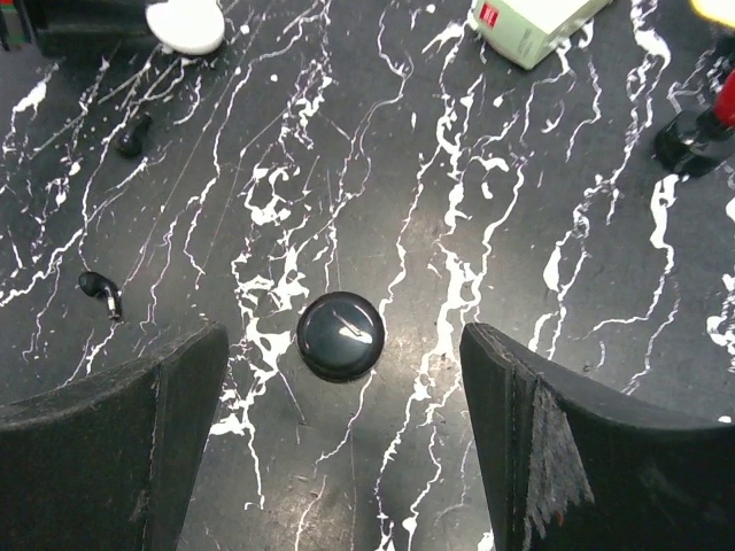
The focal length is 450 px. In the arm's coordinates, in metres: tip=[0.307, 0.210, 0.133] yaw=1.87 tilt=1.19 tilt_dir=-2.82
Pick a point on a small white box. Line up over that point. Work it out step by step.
Small white box: at (524, 29)
Where the gripper would land: (360, 366)
Offset right in the image ≈ 0.106 m
Offset up in the image ≈ 0.208 m
Image right, in the arm's axes = (cos(yaw), sin(yaw)) = (cos(1.87), sin(1.87)) = (-0.295, 0.956)
Image up, in the arm's axes = (-sin(yaw), cos(yaw)) = (-0.956, -0.295)
Move = offset right × image right + offset up × image up = 0.106 × (-0.295, 0.956) + 0.208 × (-0.956, -0.295) = (-0.230, 0.040) m
Goal = tip + move = (0.307, 0.210) + (-0.230, 0.040) = (0.077, 0.250) m
Length of the move = √((-0.230)² + 0.040²) = 0.233 m
Already lined up (within 0.02 m)? 0.233 ≥ 0.02, so no
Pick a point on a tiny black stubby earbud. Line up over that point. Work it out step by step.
Tiny black stubby earbud: at (93, 284)
Where the gripper would land: (360, 366)
Offset right in the image ≈ -0.157 m
Offset up in the image ≈ 0.050 m
Image right, in the arm's axes = (cos(yaw), sin(yaw)) = (cos(1.87), sin(1.87)) = (-0.295, 0.956)
Image up, in the arm's axes = (-sin(yaw), cos(yaw)) = (-0.956, -0.295)
Move = offset right × image right + offset up × image up = -0.157 × (-0.295, 0.956) + 0.050 × (-0.956, -0.295) = (-0.001, -0.165) m
Goal = tip + move = (0.307, 0.210) + (-0.001, -0.165) = (0.306, 0.045) m
Length of the move = √((-0.001)² + (-0.165)²) = 0.165 m
Already lined up (within 0.02 m)? 0.165 ≥ 0.02, so no
